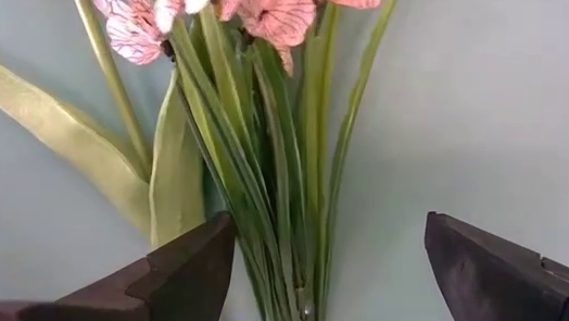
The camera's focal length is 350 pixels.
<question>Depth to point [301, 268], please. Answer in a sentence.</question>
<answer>Point [301, 268] is at a depth of 118 mm.</answer>
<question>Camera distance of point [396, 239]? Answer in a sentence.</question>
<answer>From the lens, point [396, 239] is about 120 mm away.</answer>
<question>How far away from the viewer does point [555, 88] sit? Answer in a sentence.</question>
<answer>Point [555, 88] sits 108 mm from the camera.</answer>
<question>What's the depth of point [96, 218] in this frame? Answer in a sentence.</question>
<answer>The camera is separated from point [96, 218] by 130 mm.</answer>
